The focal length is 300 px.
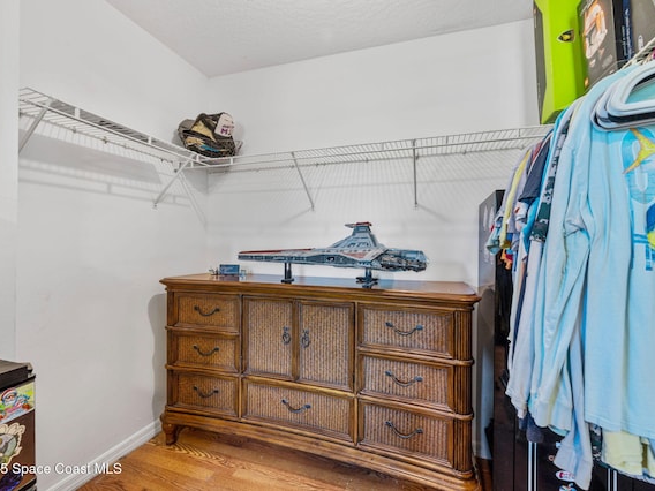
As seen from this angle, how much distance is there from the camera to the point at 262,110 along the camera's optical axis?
200 cm

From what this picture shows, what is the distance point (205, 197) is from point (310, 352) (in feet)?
4.48

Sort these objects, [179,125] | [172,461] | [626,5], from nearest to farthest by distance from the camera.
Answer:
[626,5], [172,461], [179,125]

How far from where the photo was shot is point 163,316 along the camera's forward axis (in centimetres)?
183

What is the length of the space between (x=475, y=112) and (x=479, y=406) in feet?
5.10

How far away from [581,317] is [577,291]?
69 mm

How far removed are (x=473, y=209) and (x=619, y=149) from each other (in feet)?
3.26

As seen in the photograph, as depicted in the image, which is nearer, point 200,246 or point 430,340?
point 430,340

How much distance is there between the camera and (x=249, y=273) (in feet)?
6.53

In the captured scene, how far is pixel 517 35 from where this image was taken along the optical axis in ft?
5.04

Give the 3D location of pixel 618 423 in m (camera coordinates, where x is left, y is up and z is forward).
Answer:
(-0.55, -0.34, 0.55)

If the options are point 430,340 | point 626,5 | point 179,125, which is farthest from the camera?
point 179,125

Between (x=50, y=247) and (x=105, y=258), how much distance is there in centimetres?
24

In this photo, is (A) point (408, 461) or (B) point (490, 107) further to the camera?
(B) point (490, 107)

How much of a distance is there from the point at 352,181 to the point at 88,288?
146 cm

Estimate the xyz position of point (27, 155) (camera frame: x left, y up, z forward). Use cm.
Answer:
(120, 36, 123)

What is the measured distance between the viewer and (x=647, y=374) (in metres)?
0.56

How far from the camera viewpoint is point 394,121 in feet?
5.67

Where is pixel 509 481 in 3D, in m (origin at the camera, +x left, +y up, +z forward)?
(-0.68, -0.88, 1.10)

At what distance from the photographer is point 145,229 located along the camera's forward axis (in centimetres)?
172

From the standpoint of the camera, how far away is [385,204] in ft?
5.72

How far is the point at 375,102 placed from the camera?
5.80 ft

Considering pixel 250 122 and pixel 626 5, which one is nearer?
pixel 626 5
